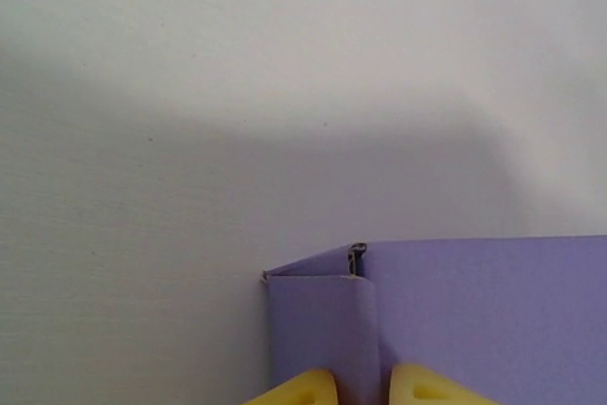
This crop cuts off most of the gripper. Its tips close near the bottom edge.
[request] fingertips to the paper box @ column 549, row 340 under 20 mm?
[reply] no
